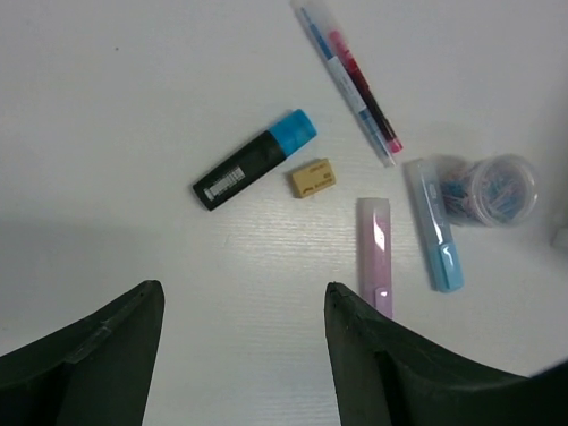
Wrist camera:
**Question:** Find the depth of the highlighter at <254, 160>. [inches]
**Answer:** 13.4 inches

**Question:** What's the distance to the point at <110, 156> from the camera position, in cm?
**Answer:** 32.4 centimetres

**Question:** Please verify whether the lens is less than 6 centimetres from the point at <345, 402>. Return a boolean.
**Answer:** false

